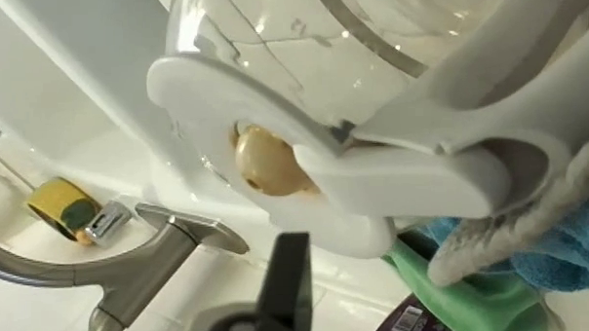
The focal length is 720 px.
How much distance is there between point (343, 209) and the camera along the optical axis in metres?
0.227

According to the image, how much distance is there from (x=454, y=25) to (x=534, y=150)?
0.577 feet

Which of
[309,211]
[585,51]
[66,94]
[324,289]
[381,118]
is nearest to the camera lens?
[585,51]

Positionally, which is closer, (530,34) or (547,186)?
(547,186)

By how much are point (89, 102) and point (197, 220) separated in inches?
12.55

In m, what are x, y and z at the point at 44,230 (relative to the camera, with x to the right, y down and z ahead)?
(-0.430, 0.113, 1.302)

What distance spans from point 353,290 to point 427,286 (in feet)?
0.749

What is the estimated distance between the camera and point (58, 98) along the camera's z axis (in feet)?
3.557

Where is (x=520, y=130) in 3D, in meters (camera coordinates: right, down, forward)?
(0.056, -0.009, 0.171)

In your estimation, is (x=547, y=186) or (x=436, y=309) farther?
(x=436, y=309)

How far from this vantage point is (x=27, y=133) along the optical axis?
1.126m

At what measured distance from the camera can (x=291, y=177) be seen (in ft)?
0.810

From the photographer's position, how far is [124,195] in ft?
3.425

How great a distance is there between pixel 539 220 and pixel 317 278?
645 millimetres

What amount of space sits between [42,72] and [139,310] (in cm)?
38.5

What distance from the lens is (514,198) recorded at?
0.601 feet

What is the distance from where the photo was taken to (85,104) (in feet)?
3.597

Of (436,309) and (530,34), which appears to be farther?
(436,309)

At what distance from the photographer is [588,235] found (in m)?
0.360

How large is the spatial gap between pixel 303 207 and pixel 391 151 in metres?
0.077

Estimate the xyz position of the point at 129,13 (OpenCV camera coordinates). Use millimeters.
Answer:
(-202, -189, 916)

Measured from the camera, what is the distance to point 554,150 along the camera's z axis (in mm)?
170

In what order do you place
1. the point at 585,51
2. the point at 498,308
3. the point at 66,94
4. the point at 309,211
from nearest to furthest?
the point at 585,51
the point at 309,211
the point at 498,308
the point at 66,94
